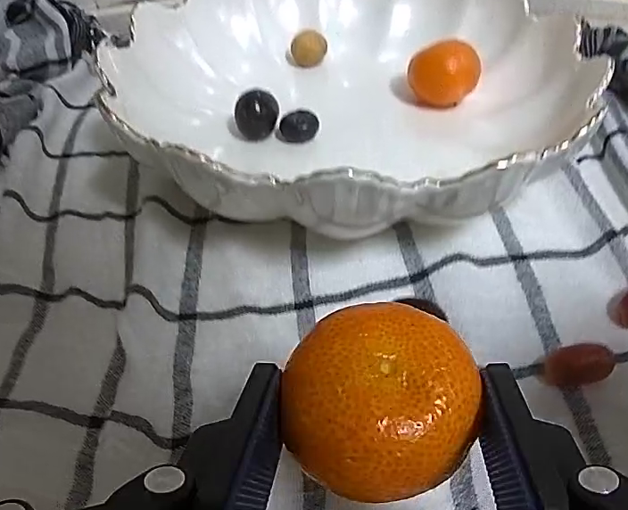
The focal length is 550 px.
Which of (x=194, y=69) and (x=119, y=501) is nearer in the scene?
(x=119, y=501)

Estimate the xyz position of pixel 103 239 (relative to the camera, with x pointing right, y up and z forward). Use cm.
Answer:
(-11.1, 0.7, 27.4)

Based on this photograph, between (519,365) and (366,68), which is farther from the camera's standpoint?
(366,68)

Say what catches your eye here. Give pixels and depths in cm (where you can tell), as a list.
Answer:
- orange mandarin (383, 403): 10.0 cm
- white scalloped bowl (227, 167)
- checked cloth (30, 345): 22.8 cm
- small tan fruit (307, 48): 36.5 cm

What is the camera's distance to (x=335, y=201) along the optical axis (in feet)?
0.66

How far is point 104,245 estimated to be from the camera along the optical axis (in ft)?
0.89

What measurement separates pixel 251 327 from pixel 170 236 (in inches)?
2.83

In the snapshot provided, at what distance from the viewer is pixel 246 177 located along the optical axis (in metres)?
0.20

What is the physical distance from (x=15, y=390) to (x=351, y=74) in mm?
289

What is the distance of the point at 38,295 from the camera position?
0.25 meters

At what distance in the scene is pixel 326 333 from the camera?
112mm

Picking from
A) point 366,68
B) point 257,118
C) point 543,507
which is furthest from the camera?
point 366,68

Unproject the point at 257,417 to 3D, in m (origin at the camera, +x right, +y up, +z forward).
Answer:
(-0.011, -0.030, 0.098)

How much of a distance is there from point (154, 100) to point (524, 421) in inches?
10.50

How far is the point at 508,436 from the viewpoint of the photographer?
8.8 cm

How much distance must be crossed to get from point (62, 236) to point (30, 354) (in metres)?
0.07

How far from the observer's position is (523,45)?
0.33 meters

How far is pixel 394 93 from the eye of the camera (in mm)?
346
